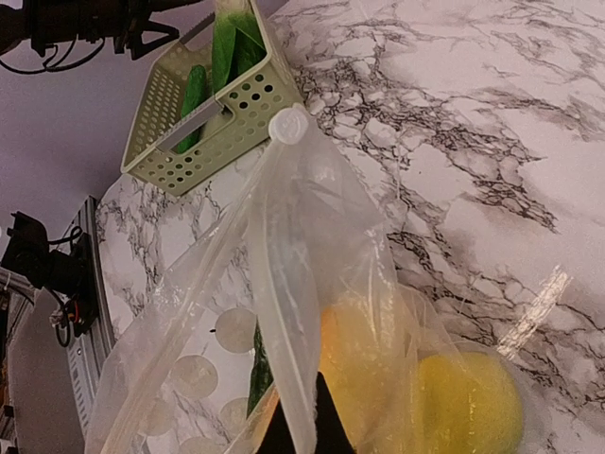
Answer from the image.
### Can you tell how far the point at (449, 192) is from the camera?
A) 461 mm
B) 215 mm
B)

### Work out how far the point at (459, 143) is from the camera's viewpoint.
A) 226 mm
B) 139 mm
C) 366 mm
A)

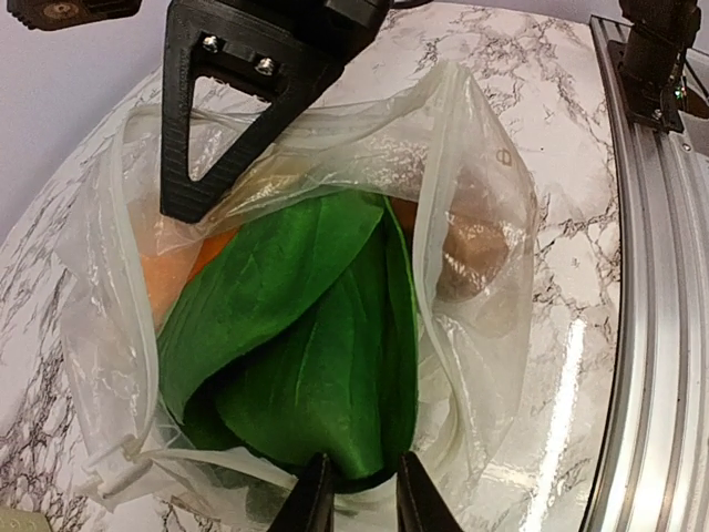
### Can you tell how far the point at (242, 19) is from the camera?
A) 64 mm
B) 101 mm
B)

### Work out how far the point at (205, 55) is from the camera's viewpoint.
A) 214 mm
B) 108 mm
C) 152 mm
B)

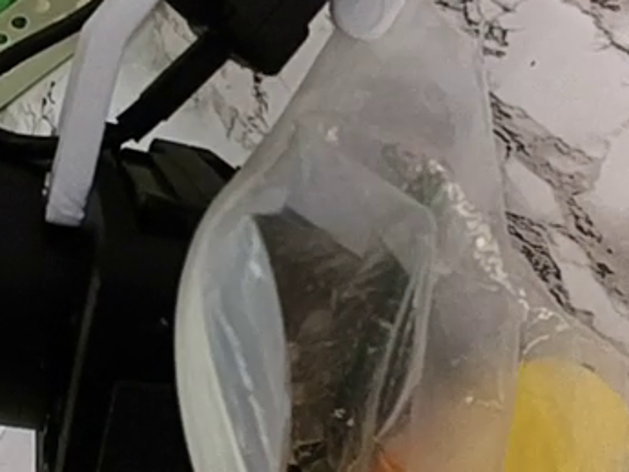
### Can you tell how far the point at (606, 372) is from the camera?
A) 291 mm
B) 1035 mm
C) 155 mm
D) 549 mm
C)

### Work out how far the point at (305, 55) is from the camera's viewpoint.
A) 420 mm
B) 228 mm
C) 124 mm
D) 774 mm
B)

